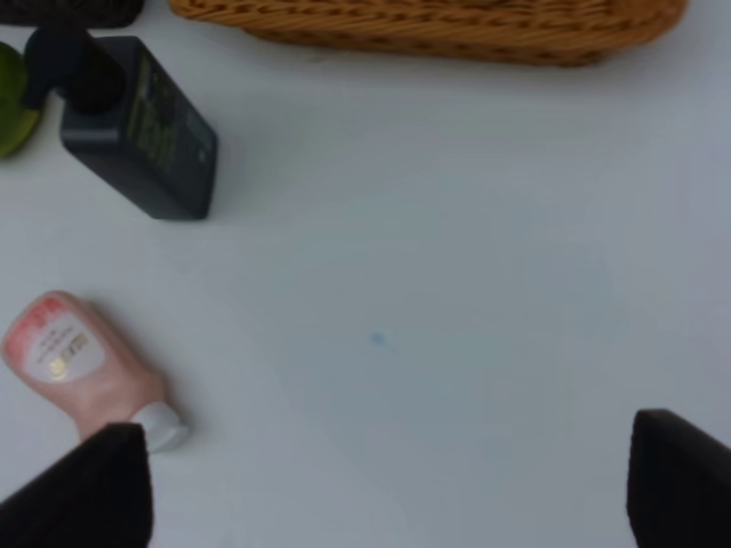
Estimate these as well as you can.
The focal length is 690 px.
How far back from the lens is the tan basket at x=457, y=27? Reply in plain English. 37.5 centimetres.
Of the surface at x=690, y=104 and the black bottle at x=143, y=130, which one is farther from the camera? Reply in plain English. I think the surface at x=690, y=104.
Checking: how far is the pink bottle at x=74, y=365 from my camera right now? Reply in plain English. 37.8 centimetres.
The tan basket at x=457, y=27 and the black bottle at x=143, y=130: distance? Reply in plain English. Estimated: 17.5 centimetres.
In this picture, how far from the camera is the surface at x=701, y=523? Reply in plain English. Somewhere near 9.7 centimetres.
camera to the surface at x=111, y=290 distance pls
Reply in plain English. Its depth is about 43.0 centimetres.
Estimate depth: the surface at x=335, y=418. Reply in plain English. The camera is 38.0 centimetres from the surface at x=335, y=418.
